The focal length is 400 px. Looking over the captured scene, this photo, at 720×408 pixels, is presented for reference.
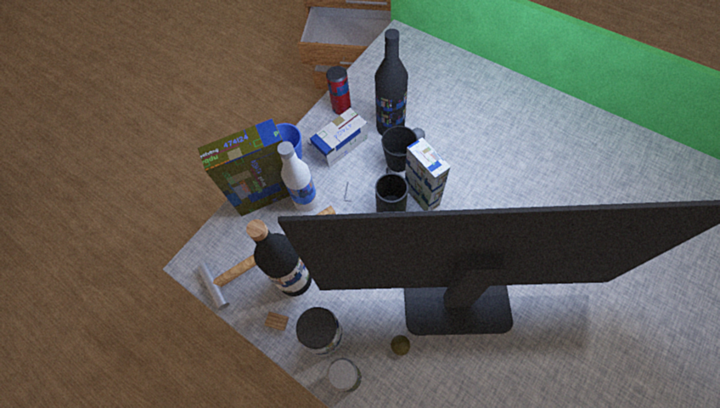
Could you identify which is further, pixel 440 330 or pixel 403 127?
pixel 403 127

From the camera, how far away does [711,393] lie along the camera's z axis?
0.747m

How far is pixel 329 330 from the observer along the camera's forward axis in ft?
2.349

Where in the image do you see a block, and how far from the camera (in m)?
(276, 320), 0.839 m

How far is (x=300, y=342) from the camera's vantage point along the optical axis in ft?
2.333

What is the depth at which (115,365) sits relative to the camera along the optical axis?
4.856 ft

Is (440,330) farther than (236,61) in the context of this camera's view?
No

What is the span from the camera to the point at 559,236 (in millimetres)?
546

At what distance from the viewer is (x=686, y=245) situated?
872mm

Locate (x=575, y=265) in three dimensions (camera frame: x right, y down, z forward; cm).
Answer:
(36.2, 10.4, 66.9)

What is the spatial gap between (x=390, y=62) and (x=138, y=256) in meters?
1.396

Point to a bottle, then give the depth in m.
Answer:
(278, 259), 0.692 m

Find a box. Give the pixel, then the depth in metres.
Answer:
(425, 175), 0.818 metres

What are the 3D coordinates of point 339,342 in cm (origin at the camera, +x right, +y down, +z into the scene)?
(-4.0, 26.7, 76.8)

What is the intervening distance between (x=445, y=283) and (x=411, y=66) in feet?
2.200

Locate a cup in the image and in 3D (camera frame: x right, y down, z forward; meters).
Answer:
(397, 145), at (0.095, -0.146, 0.996)

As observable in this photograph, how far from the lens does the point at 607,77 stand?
3.175 ft

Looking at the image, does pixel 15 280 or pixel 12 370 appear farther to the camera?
pixel 15 280

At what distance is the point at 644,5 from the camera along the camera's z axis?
2.134 meters

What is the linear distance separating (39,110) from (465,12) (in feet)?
7.183

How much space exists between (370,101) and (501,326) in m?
0.660
